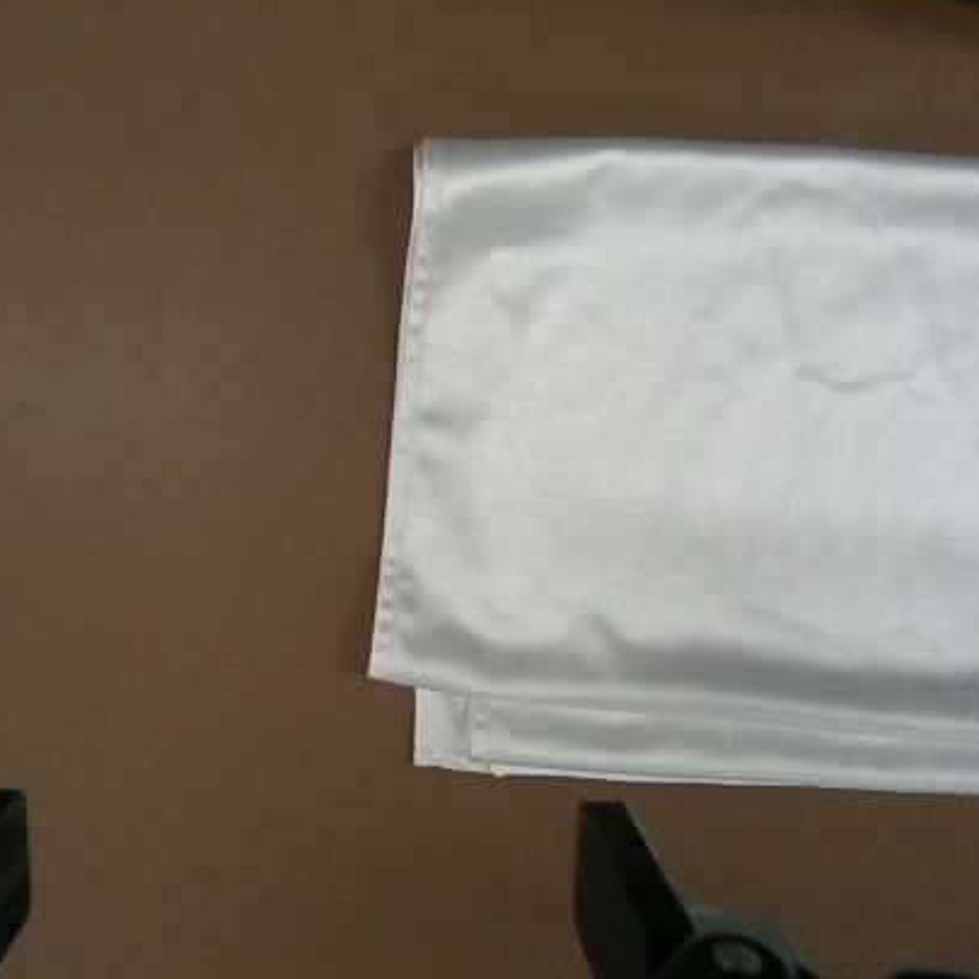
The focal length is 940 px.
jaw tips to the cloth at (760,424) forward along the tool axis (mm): 373
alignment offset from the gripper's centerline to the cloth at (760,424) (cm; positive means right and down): (23, -7)
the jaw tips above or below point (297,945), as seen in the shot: above
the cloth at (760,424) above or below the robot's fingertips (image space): above
